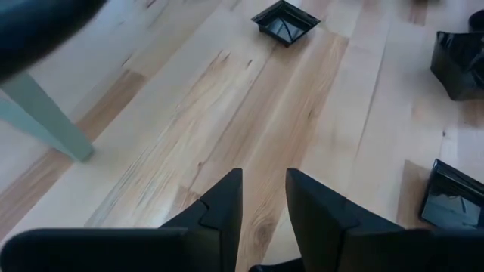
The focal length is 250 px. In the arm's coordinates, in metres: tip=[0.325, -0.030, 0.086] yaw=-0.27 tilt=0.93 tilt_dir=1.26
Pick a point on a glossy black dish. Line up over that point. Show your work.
Glossy black dish: at (452, 204)
Where the gripper would land: (251, 230)
Error right in the image ≈ 0.166 m
Error up in the image ≈ 0.020 m
Image right, in the arm's axes = (cos(yaw), sin(yaw)) = (cos(-0.27), sin(-0.27)) = (0.964, -0.267)
Image up, in the arm's axes = (-sin(yaw), cos(yaw)) = (0.267, 0.964)
Move = error right × image right + error up × image up = 0.166 × (0.964, -0.267) + 0.020 × (0.267, 0.964) = (0.165, -0.025) m
New position = tip + move = (0.325, -0.030) + (0.165, -0.025) = (0.490, -0.055) m
Length of the move = √(0.165² + (-0.025)²) = 0.167 m
Lined up before the move (within 0.02 m)? 0.167 ≥ 0.02, so no
